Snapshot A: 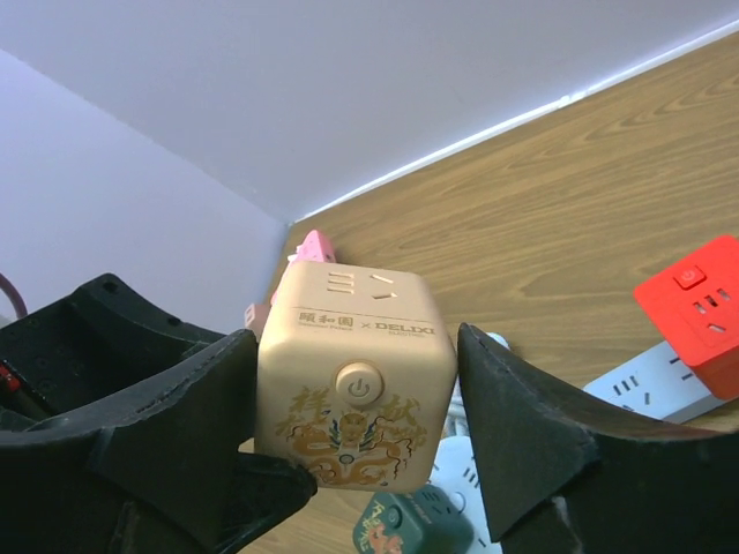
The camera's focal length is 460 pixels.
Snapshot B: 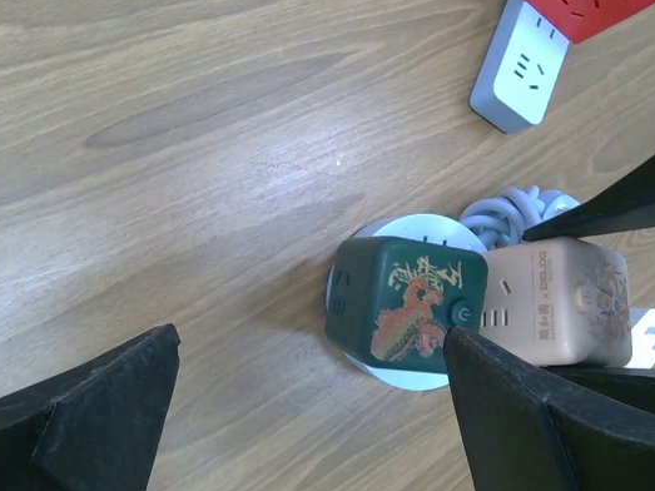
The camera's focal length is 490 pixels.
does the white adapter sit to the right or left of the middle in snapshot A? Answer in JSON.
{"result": "right"}
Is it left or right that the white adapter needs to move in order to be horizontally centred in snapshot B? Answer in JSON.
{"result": "left"}
